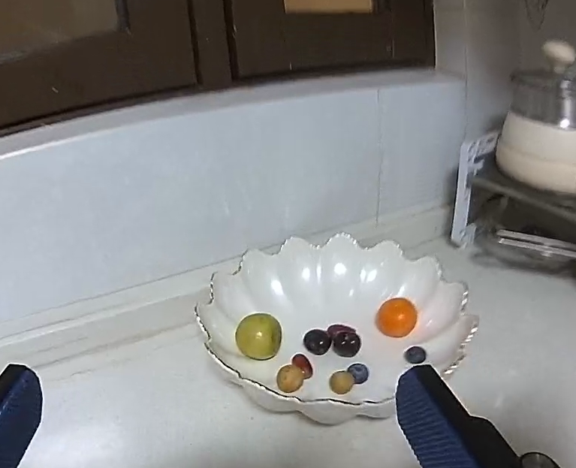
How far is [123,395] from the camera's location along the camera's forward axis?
0.45 meters

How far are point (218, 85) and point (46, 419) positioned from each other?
43.5 cm

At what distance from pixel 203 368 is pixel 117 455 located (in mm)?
142

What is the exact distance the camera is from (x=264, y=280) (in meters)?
0.55

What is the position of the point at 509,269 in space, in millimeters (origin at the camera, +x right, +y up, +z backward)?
(334, -51, -635)

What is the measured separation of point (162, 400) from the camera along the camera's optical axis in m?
0.45

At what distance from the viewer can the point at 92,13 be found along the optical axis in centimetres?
43.5

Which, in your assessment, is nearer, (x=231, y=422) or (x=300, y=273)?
(x=231, y=422)

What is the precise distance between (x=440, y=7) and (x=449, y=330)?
0.49m

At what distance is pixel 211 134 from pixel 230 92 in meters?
0.08

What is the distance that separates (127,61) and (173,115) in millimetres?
89

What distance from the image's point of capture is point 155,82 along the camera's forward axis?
49.4 cm

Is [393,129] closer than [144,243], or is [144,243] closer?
[144,243]

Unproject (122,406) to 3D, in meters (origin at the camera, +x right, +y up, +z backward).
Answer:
(-0.169, -0.182, -0.436)

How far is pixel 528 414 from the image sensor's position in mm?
401

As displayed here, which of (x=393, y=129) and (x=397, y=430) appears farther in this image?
(x=393, y=129)

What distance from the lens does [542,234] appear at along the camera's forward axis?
0.65m

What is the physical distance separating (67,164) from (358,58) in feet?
1.39

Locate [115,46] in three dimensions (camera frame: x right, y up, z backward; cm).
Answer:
(-18.6, 21.0, -45.6)

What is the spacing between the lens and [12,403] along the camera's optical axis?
8.4cm

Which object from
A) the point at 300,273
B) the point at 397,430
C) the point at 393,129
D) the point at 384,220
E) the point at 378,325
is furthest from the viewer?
the point at 384,220

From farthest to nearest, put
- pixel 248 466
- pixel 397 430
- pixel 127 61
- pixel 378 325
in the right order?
pixel 378 325, pixel 127 61, pixel 397 430, pixel 248 466

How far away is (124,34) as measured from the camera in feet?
1.50
